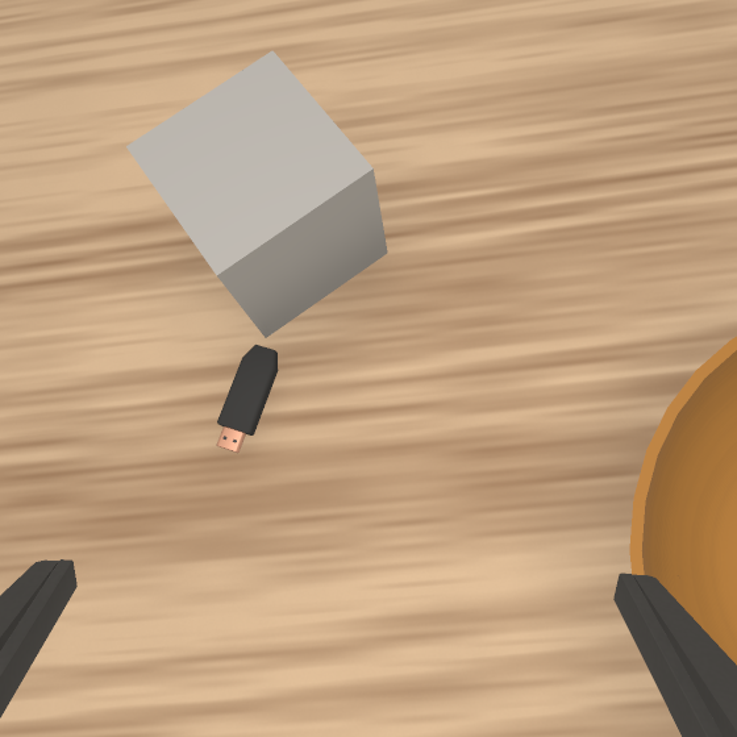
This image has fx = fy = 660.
- the plug at (x=248, y=396) L/R of the jaws: left
- the point at (x=473, y=116) or the block at (x=267, y=191) nearest fingertips: the block at (x=267, y=191)
- lateral and vertical end effector move to the point at (x=428, y=595): 23 millimeters right, 65 millimeters down
